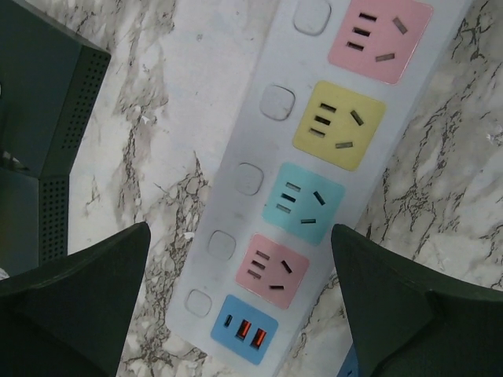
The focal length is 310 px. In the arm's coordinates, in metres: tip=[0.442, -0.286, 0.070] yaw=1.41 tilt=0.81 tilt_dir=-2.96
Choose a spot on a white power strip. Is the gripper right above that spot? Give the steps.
White power strip: at (259, 196)
Going straight down, the gripper lands at: (253, 223)
Gap right in the picture ~ 0.004 m
Gap up in the picture ~ 0.015 m
Picture right, in the arm's axes = (cos(yaw), sin(yaw)) = (cos(1.41), sin(1.41)) = (0.160, 0.987)
Picture up, in the arm's axes = (-sin(yaw), cos(yaw)) = (-0.987, 0.160)
Move = gap right * picture right + gap up * picture up = 0.004 * (0.160, 0.987) + 0.015 * (-0.987, 0.160) = (-0.014, 0.006) m
New position = tip + move = (0.442, -0.286) + (-0.014, 0.006) = (0.428, -0.280) m
Distance to move = sqrt((-0.014)**2 + 0.006**2) = 0.015 m
Lined up (within 0.02 m)? 0.015 < 0.02, so yes
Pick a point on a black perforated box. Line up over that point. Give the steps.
Black perforated box: at (47, 141)
Going straight down, the gripper lands at: (253, 223)
Gap right in the picture ~ -0.154 m
Gap up in the picture ~ 0.046 m
Picture right, in the arm's axes = (cos(yaw), sin(yaw)) = (cos(1.41), sin(1.41)) = (0.160, 0.987)
Picture up, in the arm's axes = (-sin(yaw), cos(yaw)) = (-0.987, 0.160)
Move = gap right * picture right + gap up * picture up = -0.154 * (0.160, 0.987) + 0.046 * (-0.987, 0.160) = (-0.070, -0.145) m
New position = tip + move = (0.442, -0.286) + (-0.070, -0.145) = (0.372, -0.431) m
Distance to move = sqrt((-0.070)**2 + (-0.145)**2) = 0.161 m
Lined up to begin with (within 0.02 m)? 0.161 >= 0.02, so no
